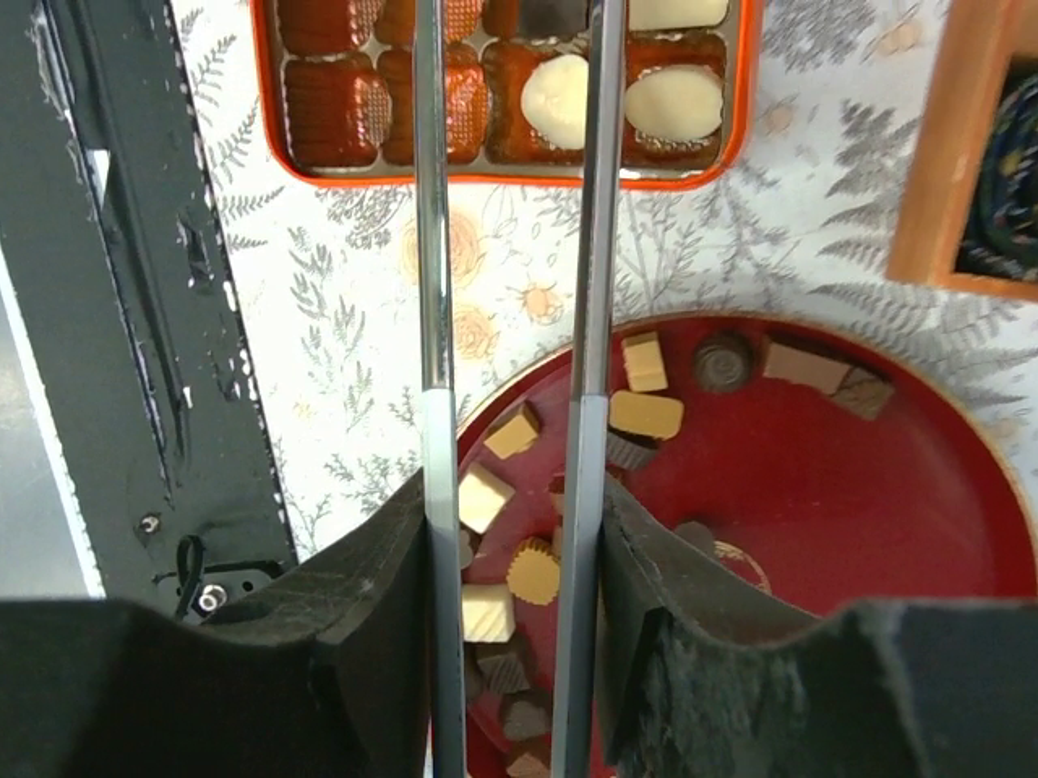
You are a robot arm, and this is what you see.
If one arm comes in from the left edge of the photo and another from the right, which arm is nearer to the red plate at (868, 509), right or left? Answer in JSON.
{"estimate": "right"}

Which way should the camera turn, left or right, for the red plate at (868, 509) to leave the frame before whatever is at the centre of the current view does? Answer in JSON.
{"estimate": "left"}

